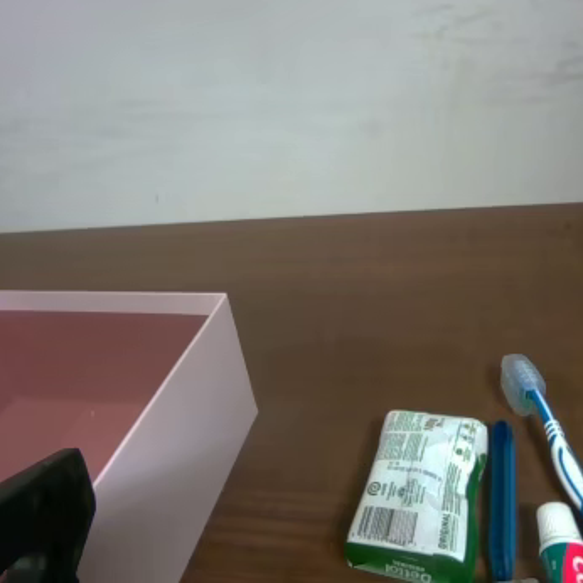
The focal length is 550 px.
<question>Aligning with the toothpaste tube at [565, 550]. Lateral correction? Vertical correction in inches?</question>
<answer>Right: 3.5 inches; down: 5.1 inches.</answer>
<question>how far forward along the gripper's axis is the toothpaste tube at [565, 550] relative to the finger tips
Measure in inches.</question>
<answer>3.5 inches.</answer>
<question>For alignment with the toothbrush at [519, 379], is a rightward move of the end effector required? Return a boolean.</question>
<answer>True</answer>
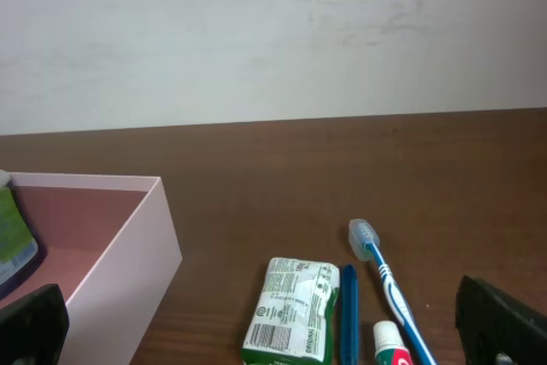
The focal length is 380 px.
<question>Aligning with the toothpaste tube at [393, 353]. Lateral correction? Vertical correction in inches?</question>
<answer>Right: 3.5 inches; down: 5.1 inches.</answer>
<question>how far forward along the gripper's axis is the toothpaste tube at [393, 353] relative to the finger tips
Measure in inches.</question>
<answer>3.5 inches.</answer>
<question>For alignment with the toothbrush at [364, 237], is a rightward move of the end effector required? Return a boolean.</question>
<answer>True</answer>
